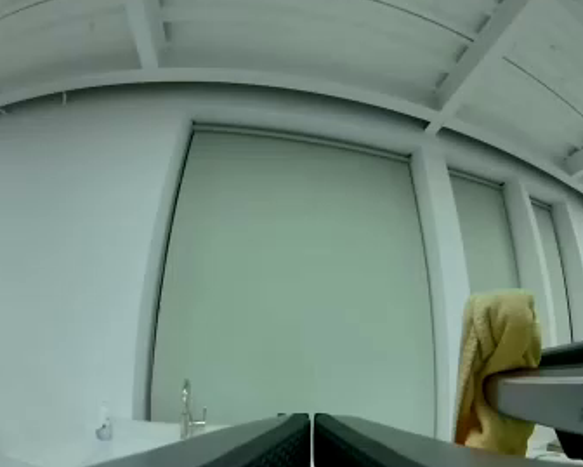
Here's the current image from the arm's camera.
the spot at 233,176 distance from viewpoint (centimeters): 164.6
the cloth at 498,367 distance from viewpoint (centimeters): 12.2
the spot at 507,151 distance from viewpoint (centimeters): 187.5
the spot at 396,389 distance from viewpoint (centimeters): 124.8
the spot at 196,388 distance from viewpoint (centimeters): 111.1
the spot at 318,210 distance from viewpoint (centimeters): 163.5
